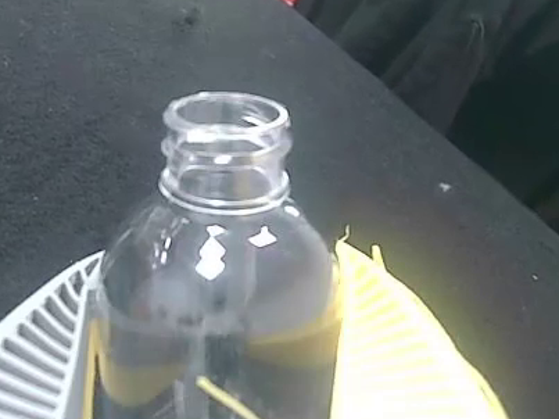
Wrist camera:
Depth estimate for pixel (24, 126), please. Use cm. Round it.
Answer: 28 cm
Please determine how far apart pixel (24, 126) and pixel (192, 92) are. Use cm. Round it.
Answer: 11 cm
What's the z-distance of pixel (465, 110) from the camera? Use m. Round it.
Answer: 0.63 m
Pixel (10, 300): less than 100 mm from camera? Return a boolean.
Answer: false
